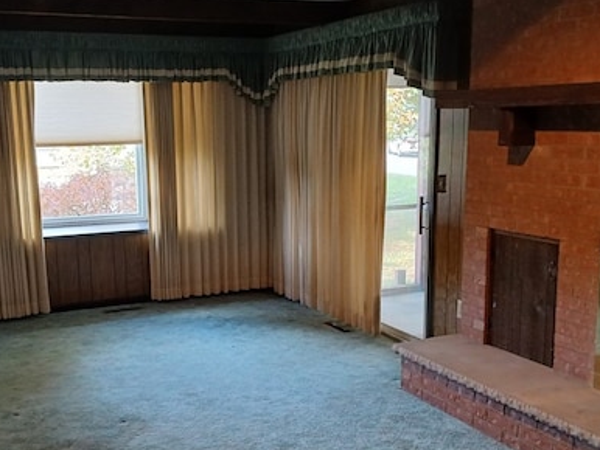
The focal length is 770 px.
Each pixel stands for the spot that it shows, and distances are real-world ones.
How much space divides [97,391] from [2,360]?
977 millimetres

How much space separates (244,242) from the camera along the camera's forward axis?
6.86 m

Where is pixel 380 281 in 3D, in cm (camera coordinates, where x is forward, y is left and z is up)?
(552, -56, -41)

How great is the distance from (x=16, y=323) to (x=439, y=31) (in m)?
3.79

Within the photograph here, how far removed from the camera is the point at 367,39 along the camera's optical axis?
5148 millimetres

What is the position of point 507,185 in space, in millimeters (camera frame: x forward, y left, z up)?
(4205, -1096, 207)

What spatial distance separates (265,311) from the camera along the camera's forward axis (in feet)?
20.5

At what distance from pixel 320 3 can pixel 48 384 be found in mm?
3109

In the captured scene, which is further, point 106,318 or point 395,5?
point 106,318

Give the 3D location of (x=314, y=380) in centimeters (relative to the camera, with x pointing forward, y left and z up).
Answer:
(459, -9, -94)

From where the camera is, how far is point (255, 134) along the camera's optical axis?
674cm

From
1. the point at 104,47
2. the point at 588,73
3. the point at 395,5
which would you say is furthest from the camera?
the point at 104,47

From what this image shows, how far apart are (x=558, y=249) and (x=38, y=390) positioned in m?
2.99

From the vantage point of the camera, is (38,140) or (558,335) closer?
(558,335)

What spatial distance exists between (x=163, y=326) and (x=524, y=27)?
3.28m

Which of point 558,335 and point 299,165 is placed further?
point 299,165

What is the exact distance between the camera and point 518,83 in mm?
4105

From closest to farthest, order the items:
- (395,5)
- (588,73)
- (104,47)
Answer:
(588,73) → (395,5) → (104,47)

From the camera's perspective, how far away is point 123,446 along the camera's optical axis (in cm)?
365

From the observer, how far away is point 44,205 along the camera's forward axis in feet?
20.7

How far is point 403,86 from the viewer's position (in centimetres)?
579

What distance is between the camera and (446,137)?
4.77 metres

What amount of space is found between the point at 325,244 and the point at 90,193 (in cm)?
209
